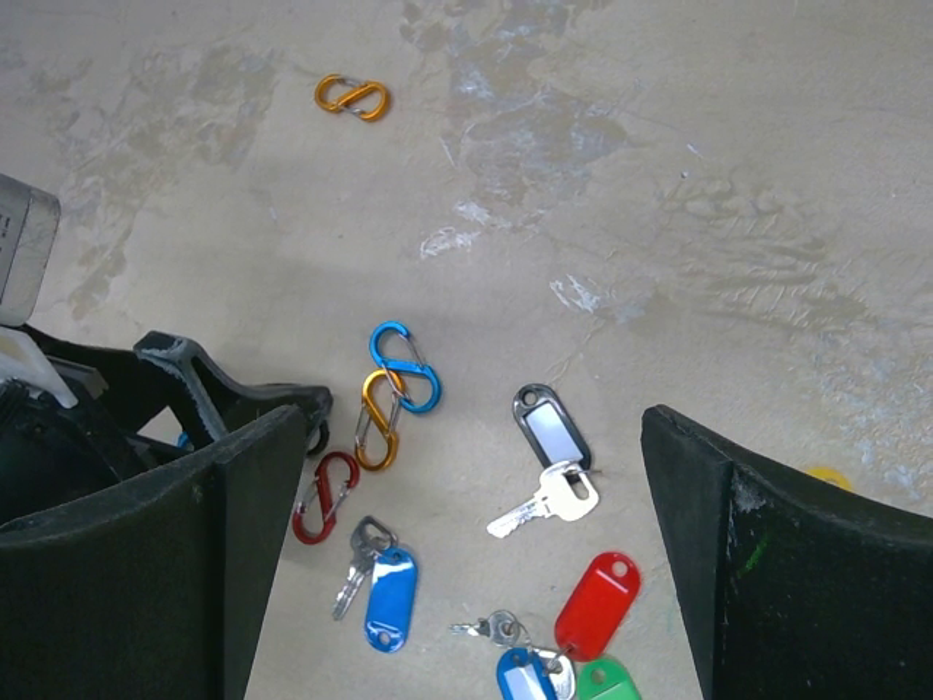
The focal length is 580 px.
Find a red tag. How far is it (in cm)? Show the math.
Pixel: (598, 605)
Edges: (568, 655), (627, 558)
Size in pixels = √((627 - 568)² + (655 - 558)²) = 114 px
Real size ≈ 4.8 cm
Distance from the camera = focal length · real size / size in pixels = 580 · 4.8 / 114 = 24.4 cm
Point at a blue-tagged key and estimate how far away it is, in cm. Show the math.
Pixel: (387, 626)
Edges: (383, 650), (400, 547)
Size in pixels = √((400 - 383)² + (650 - 547)²) = 104 px
Real size ≈ 4.9 cm
Distance from the camera = focal length · real size / size in pixels = 580 · 4.9 / 104 = 27.3 cm
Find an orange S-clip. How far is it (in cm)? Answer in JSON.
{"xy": [365, 88], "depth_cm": 32.8}
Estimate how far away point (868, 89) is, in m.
0.238
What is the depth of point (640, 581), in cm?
23.6
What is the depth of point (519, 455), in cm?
26.4
